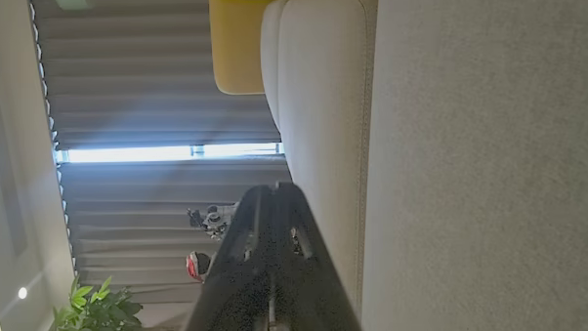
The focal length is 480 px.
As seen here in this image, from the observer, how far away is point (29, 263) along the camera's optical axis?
404.5cm

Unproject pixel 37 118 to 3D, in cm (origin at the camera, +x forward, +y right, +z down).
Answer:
(378.4, -207.9, -38.1)

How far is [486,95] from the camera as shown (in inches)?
8.97

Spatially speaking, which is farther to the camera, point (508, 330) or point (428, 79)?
point (428, 79)

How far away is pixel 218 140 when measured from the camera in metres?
4.007

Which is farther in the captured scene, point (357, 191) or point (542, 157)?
point (357, 191)

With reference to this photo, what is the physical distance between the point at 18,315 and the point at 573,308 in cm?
448.7

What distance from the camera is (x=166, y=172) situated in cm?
405.2

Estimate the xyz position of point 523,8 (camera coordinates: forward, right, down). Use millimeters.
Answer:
(198, 93, -64)

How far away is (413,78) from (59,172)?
418.1cm

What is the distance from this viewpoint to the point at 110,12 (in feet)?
11.845

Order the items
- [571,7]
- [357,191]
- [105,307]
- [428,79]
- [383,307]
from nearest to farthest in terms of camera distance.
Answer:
1. [571,7]
2. [428,79]
3. [383,307]
4. [357,191]
5. [105,307]

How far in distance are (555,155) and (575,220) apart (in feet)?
0.082

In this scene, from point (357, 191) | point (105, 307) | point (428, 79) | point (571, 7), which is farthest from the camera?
point (105, 307)

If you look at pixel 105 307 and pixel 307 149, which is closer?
pixel 307 149

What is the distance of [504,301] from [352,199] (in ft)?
1.623

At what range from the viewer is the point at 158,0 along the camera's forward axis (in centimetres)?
361.0

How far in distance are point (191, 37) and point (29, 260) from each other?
238.0 cm

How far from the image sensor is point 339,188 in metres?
0.741

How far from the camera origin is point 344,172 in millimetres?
723

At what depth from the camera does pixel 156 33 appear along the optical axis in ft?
12.092

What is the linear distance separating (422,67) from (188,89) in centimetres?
371.1

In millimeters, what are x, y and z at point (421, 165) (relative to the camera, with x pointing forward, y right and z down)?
(307, 80, 0)
